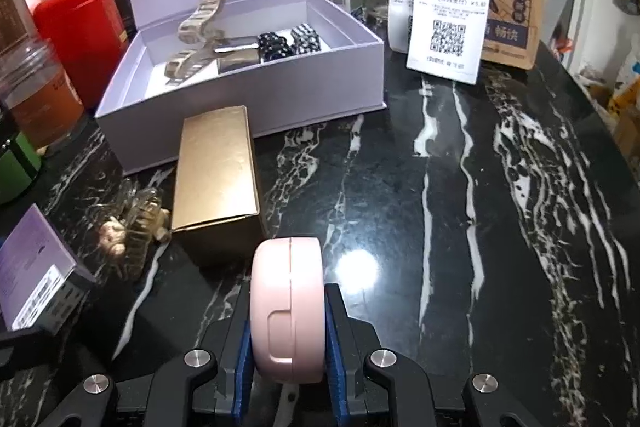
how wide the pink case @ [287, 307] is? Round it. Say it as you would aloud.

two centimetres

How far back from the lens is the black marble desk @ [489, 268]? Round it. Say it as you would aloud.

sixteen centimetres

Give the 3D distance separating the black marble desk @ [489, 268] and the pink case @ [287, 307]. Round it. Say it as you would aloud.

thirteen centimetres

